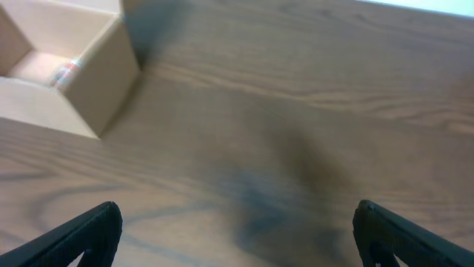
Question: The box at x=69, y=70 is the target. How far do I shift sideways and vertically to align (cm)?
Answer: left by 17, then up by 3

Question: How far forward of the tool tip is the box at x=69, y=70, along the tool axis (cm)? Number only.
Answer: 17

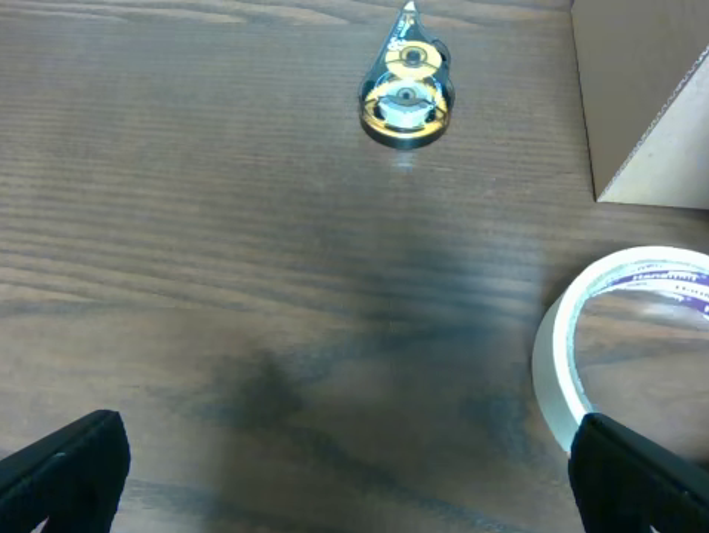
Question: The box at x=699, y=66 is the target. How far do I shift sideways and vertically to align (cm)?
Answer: right by 11, then up by 6

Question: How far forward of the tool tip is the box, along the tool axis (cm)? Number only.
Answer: 9

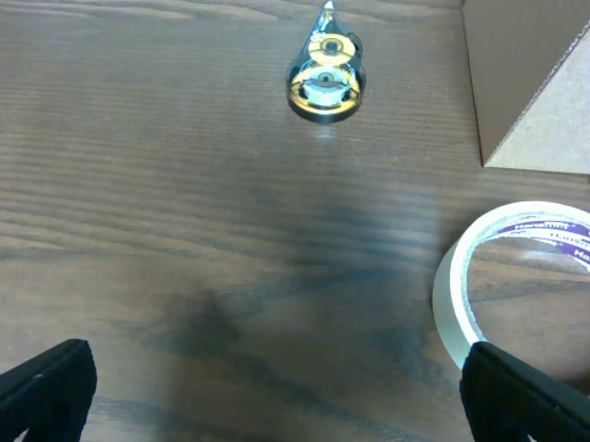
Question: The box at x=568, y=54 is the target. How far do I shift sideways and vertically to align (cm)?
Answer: right by 11, then up by 6

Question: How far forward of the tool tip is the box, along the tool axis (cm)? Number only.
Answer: 9

